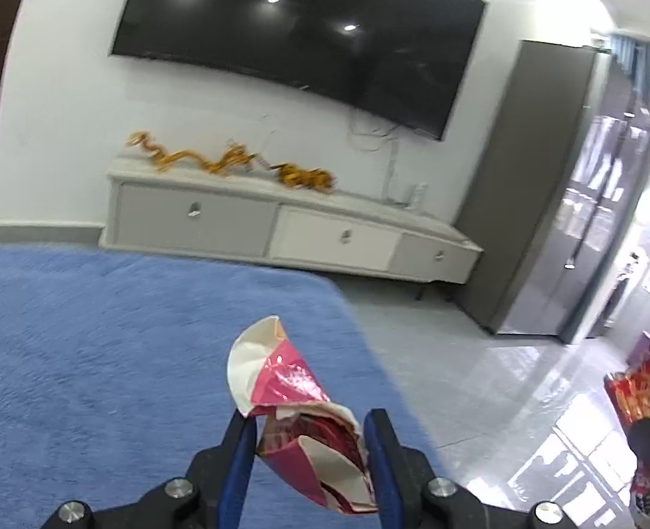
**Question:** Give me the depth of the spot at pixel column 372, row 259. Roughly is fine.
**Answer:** About 6 feet

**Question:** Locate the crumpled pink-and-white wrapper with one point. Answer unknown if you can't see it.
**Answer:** column 299, row 410

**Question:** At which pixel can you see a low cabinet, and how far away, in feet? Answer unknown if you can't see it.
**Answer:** column 293, row 224, 5 feet

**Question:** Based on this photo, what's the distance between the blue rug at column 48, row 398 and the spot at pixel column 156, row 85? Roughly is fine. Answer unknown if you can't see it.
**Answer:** About 4 feet

